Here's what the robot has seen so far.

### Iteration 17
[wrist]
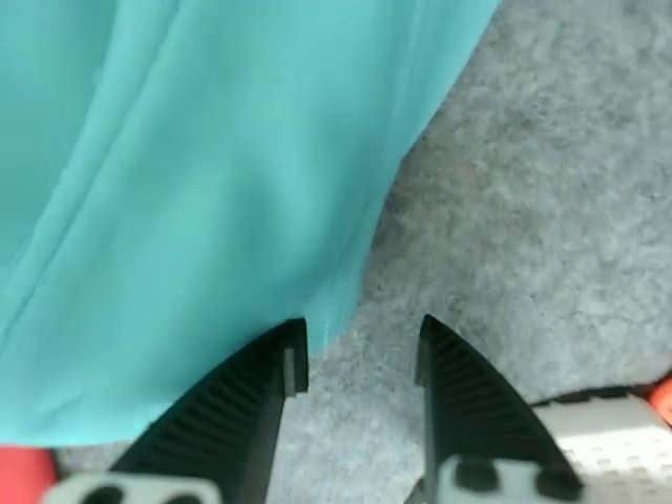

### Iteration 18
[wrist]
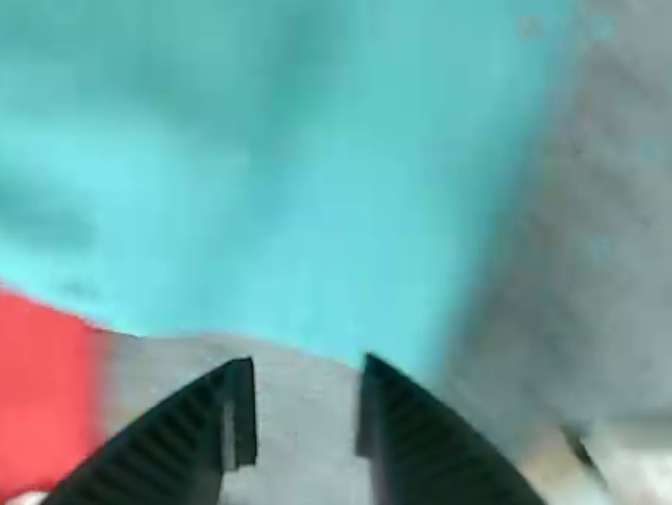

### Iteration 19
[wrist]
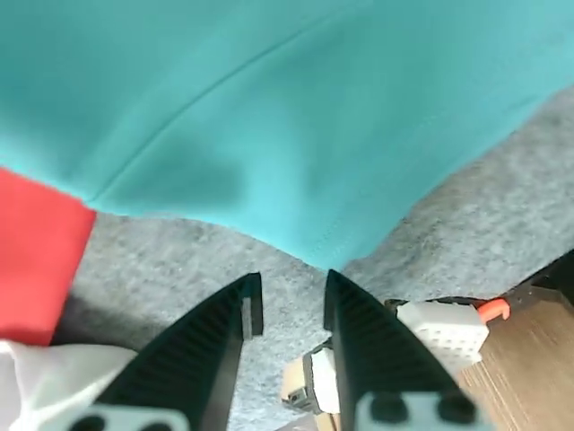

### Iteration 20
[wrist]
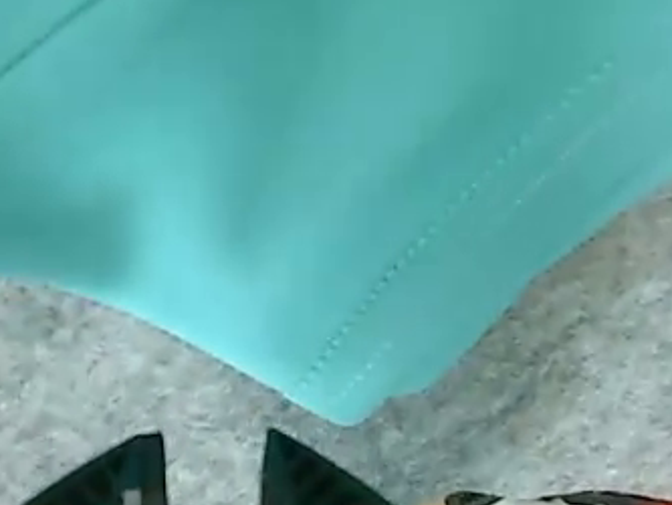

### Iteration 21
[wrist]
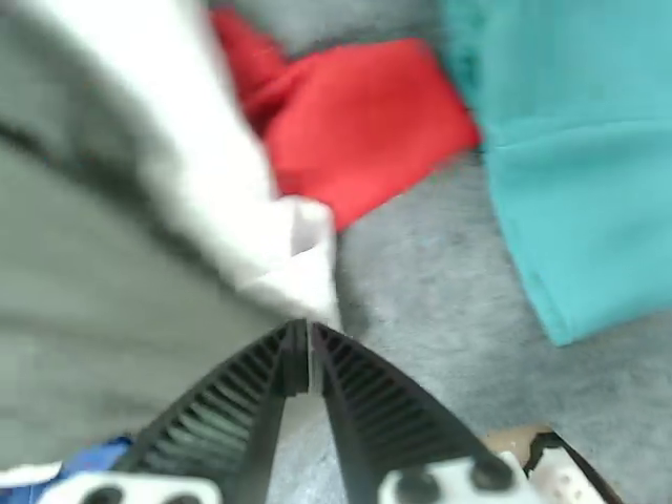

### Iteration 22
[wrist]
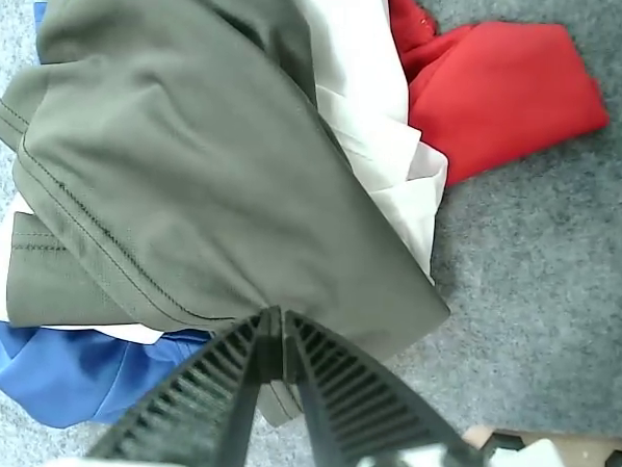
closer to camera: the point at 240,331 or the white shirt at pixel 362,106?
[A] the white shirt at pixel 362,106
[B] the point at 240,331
B
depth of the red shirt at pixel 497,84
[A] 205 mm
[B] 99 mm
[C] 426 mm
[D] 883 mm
A
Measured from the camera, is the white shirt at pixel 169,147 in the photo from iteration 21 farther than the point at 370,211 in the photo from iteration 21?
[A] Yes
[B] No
B
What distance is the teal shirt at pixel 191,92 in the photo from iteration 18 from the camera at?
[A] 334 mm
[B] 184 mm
B
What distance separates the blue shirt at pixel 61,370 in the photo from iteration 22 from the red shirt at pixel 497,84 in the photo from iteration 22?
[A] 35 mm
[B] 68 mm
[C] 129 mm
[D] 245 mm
D
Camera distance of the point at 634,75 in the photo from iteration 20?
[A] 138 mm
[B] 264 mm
A
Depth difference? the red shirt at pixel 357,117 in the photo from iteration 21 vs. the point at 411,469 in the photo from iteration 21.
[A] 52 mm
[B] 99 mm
B
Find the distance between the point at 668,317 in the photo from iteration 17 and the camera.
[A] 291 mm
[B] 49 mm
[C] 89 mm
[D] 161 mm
D
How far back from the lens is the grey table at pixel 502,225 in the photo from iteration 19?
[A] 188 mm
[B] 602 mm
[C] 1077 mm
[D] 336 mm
A
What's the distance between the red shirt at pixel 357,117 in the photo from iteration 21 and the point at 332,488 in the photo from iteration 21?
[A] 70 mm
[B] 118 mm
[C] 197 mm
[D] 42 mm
C
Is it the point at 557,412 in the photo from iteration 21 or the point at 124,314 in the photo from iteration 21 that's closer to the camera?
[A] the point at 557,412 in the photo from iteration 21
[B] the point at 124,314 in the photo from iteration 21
B
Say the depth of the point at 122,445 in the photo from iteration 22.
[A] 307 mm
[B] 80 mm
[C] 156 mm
B
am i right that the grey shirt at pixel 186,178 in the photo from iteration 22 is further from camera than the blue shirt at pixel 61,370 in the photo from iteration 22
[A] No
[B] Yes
A
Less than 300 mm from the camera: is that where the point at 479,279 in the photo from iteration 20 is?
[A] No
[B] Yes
B
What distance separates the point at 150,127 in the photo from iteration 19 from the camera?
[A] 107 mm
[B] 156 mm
A
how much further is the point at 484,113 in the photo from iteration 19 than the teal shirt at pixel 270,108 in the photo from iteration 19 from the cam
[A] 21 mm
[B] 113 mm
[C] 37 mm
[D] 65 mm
A
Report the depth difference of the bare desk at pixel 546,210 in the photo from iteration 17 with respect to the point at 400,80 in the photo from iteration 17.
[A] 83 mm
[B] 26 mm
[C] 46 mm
B
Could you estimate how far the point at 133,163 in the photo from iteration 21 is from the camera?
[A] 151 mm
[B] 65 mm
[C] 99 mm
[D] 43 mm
A
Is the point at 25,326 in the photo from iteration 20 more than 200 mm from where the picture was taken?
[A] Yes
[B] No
B
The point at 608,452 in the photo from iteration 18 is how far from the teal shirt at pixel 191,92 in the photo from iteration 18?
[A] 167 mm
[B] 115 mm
A
